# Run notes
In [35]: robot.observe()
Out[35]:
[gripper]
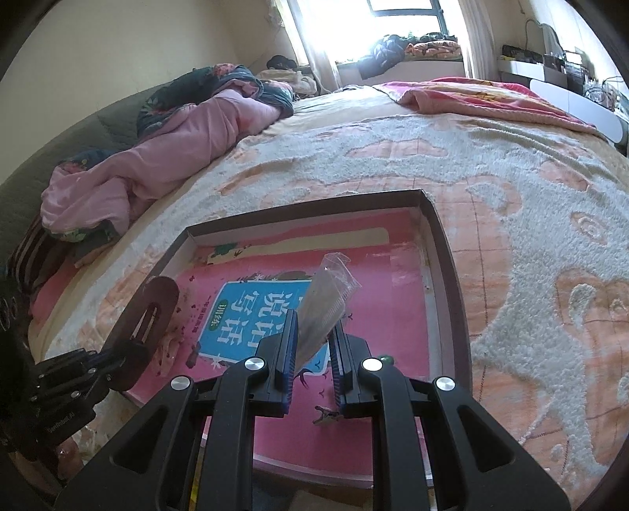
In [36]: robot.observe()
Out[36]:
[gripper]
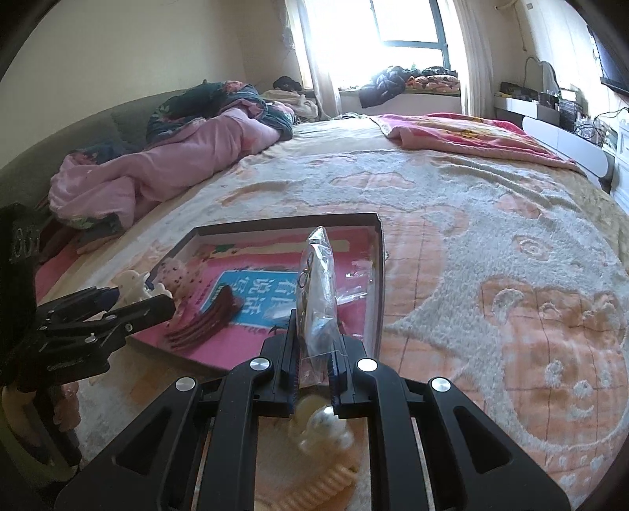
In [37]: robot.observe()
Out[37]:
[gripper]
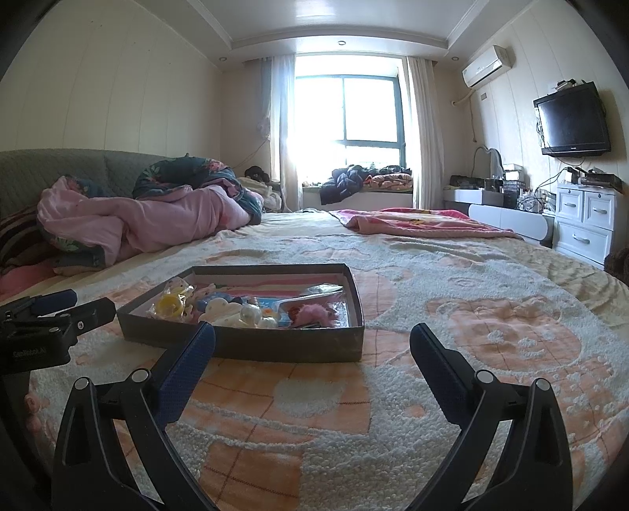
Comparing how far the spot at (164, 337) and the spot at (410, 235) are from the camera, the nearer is the spot at (164, 337).
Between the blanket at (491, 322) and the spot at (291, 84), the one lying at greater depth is the spot at (291, 84).
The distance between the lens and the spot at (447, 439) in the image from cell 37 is 10.8 cm.
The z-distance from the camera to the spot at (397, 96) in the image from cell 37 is 296.3 cm.
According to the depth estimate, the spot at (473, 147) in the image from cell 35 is 31.9 cm from the camera.
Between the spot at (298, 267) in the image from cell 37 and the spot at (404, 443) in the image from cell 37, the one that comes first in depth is the spot at (404, 443) in the image from cell 37.
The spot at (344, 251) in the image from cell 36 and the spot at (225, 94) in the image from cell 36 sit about 127.9 cm from each other.
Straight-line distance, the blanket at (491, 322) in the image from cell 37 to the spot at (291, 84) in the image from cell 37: 317.6 cm.
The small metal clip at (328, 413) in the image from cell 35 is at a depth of 12.3 cm.
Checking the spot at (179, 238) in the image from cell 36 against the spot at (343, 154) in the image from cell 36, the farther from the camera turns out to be the spot at (343, 154) in the image from cell 36.
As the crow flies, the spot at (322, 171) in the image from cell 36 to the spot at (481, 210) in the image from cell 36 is 38.5 cm.
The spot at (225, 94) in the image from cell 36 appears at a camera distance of 105.3 cm.
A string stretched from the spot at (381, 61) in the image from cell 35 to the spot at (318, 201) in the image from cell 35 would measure 256.8 cm.
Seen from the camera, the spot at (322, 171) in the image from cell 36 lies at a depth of 57.7 cm.
